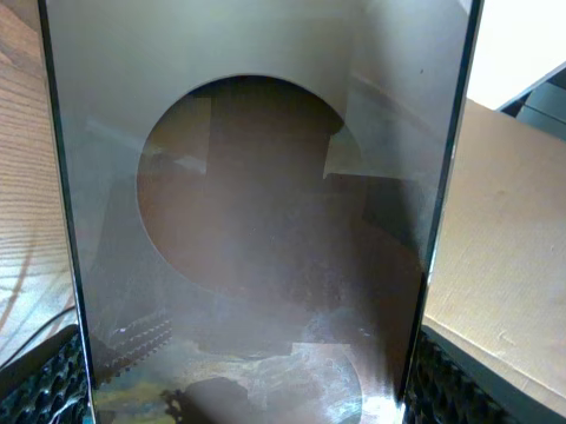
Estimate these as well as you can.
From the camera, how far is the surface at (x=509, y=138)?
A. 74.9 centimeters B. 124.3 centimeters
A
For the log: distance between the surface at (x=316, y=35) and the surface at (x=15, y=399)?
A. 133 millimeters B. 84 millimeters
B
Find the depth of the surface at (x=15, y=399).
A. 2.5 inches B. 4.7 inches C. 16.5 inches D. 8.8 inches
A
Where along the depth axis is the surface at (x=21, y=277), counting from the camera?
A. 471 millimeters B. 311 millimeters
B
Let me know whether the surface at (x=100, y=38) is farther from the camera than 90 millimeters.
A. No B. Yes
A
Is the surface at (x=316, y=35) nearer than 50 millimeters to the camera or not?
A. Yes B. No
B
